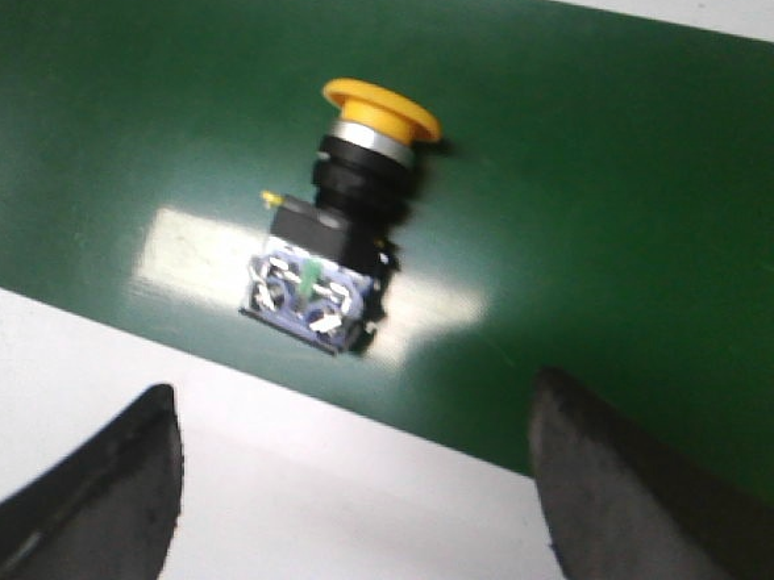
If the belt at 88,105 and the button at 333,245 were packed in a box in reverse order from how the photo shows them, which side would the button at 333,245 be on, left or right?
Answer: left
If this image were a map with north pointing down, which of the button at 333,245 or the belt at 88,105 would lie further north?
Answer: the button
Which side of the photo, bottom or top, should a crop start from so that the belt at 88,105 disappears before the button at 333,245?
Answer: top
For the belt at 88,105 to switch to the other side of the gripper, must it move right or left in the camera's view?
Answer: right
